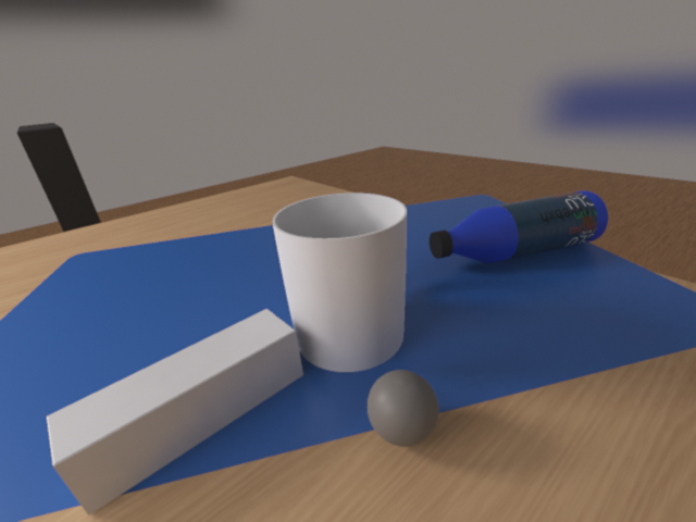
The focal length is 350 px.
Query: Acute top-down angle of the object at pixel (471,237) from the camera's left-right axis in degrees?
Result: 16 degrees
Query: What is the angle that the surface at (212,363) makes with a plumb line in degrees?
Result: 90 degrees
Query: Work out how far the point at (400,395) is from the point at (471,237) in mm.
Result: 229 mm
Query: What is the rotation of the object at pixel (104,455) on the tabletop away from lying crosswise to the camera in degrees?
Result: 42 degrees
